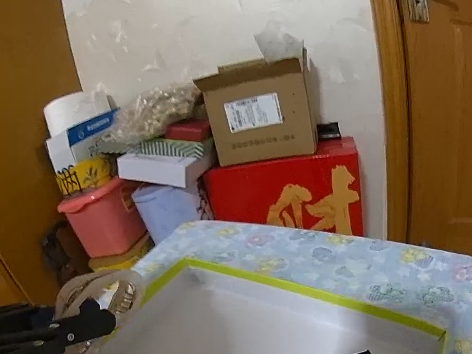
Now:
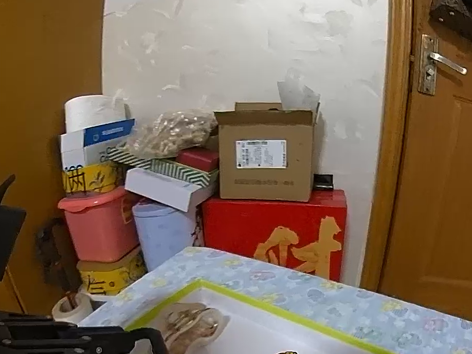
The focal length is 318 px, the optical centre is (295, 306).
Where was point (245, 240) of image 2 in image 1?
[255, 205]
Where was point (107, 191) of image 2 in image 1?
[103, 184]
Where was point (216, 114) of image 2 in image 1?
[196, 82]
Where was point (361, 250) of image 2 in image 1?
[382, 197]
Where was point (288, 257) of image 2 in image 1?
[303, 215]
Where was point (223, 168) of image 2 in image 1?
[217, 135]
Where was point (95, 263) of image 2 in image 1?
[106, 258]
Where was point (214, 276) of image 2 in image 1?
[207, 250]
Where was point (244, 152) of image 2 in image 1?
[235, 114]
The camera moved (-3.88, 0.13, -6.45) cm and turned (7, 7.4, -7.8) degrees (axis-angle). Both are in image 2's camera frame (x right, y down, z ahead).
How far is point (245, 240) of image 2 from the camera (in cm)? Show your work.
Match in image 1: (255, 205)
Lens distortion: small
With the camera's turn undone = (255, 205) rotated by (-7, -7.4, 7.8) degrees = (226, 237)
Parallax in x = 226 - 245 = -19 px
Pixels from centre = 226 - 295 = -69 px
Depth = (focal length * move right - pixels from centre * move ahead) / parallax = (318 * (-3.88) - (-69) * (-6.45)) / (-19) = (-1233.84 - 445.05) / (-19) = -1678.89 / (-19) = 88.4 cm
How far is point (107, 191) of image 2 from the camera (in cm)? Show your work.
Match in image 1: (103, 184)
Lens distortion: too large to triangulate
Estimated depth ≈ 73.2 cm
